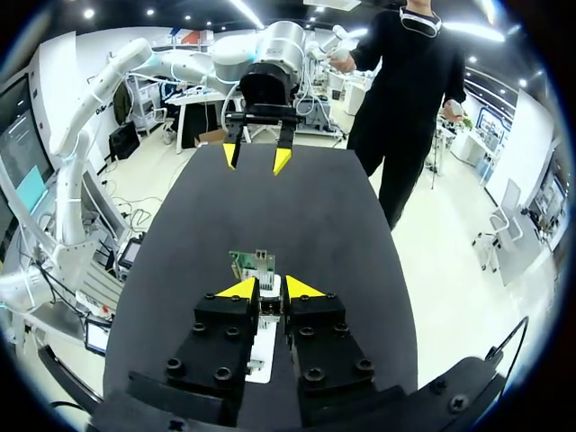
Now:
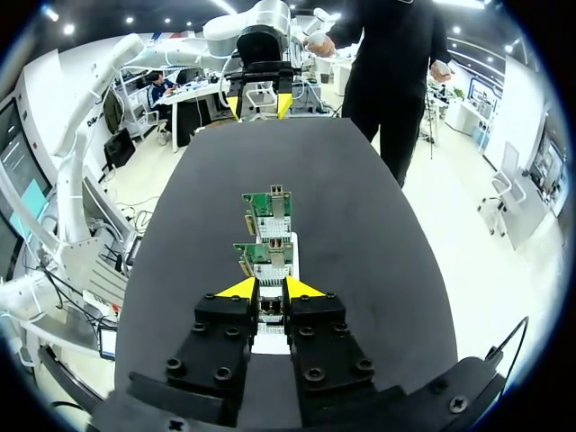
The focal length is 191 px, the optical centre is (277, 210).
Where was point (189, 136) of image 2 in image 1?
[194, 139]
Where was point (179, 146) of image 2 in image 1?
[183, 147]
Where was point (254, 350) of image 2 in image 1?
hidden
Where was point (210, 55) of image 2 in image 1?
[216, 77]
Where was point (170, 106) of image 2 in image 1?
[178, 107]
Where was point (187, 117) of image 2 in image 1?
[194, 120]
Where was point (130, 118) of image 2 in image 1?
[139, 112]
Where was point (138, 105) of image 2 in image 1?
[147, 100]
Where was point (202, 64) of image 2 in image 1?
[207, 84]
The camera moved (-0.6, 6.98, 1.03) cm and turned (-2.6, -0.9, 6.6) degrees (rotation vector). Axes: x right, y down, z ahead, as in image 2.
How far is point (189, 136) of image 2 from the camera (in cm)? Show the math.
Same point in image 1: (194, 139)
Lens distortion: too large to triangulate
Estimated depth ≈ 219.8 cm
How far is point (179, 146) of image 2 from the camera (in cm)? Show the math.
Same point in image 1: (183, 147)
Lens distortion: too large to triangulate
Estimated depth ≈ 230.1 cm
